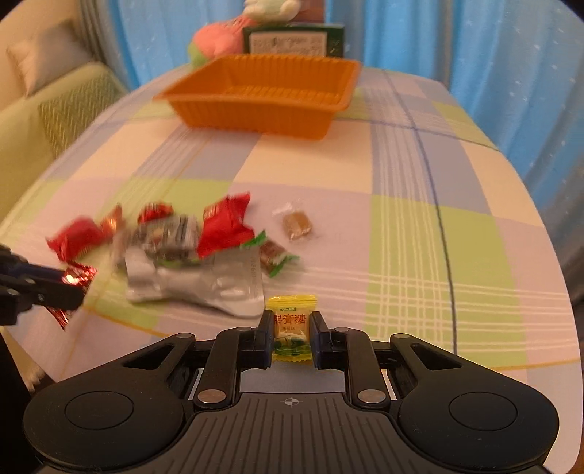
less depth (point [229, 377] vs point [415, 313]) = point [229, 377]
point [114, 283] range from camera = 203mm
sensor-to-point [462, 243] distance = 223mm
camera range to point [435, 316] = 181mm
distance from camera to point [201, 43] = 478mm
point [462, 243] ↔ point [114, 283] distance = 319mm
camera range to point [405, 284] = 200mm
